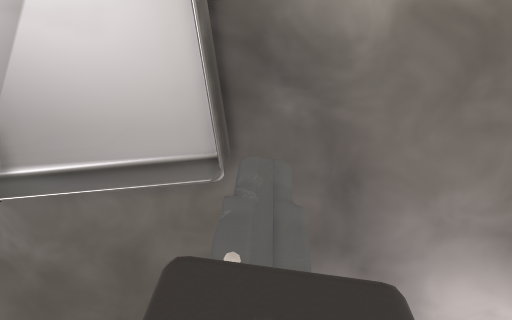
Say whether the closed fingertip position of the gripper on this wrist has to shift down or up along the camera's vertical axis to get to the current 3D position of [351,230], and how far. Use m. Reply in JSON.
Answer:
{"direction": "down", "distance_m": 0.044}

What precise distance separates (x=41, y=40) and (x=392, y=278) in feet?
0.942

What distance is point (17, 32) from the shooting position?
0.230 meters

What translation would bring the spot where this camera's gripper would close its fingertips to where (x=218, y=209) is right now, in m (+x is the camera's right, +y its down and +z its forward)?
(-0.030, 0.028, 0.106)

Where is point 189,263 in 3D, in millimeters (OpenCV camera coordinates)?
(-8, 13, 48)

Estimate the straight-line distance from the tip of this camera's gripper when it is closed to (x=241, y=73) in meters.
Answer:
0.091

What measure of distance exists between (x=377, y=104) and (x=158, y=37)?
138mm

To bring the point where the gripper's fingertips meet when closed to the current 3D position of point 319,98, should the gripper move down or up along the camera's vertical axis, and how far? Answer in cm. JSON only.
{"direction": "up", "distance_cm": 4.5}

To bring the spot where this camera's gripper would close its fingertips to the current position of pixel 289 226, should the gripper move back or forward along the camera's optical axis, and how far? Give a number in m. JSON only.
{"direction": "back", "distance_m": 0.051}

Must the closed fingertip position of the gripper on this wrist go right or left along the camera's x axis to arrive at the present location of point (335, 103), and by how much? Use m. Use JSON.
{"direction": "right", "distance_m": 0.046}

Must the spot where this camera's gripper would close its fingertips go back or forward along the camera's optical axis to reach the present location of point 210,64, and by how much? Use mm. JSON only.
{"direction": "forward", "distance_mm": 41}

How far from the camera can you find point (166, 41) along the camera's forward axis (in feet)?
0.748

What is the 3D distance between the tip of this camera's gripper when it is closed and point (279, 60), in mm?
93

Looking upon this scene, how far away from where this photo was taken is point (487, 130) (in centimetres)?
24.3

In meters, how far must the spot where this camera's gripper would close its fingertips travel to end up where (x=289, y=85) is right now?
0.088

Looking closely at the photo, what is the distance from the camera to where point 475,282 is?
0.945ft

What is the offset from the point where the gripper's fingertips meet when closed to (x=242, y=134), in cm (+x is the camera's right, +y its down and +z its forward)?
(-1.2, -2.3, 8.3)

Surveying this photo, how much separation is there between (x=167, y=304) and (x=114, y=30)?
0.219 metres

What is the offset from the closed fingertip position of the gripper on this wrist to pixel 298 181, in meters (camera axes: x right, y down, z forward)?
(0.026, 0.008, 0.094)

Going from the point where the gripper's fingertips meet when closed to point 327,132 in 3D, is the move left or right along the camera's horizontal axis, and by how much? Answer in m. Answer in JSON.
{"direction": "right", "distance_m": 0.043}
